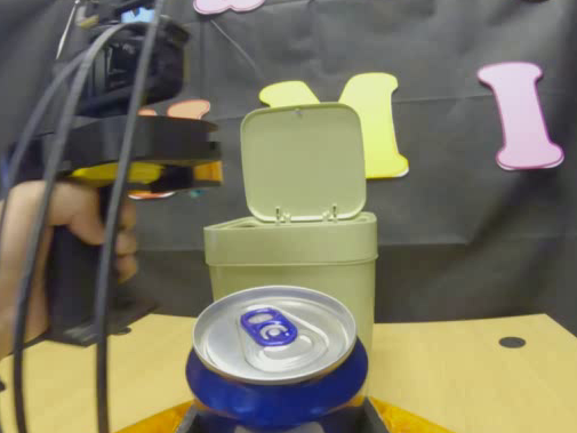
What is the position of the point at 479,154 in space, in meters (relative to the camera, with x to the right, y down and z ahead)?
(0.429, -0.166, 0.737)

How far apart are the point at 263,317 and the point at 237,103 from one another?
90.7cm

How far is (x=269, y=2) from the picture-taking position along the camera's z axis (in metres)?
0.895

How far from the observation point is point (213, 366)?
0.101 m

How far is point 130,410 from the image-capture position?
1.451 ft

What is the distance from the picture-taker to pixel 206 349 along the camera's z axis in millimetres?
107

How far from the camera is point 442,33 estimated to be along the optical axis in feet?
2.490

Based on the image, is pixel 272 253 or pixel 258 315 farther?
pixel 272 253

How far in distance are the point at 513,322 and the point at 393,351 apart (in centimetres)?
29.7

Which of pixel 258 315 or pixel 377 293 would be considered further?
pixel 377 293

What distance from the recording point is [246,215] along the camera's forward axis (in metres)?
0.914

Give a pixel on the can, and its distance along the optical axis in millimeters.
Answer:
(280, 393), 97 millimeters

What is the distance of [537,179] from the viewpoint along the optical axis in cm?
68.1

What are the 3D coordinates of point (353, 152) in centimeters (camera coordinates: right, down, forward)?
(9.8, -11.1, 54.2)

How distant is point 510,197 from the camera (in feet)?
2.335

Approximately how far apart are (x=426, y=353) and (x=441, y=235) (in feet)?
1.020

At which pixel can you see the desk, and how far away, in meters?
(535,406), 0.351 meters

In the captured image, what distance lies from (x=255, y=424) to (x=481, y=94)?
2.889ft

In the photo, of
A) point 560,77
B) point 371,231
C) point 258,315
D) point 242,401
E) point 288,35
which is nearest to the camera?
point 242,401
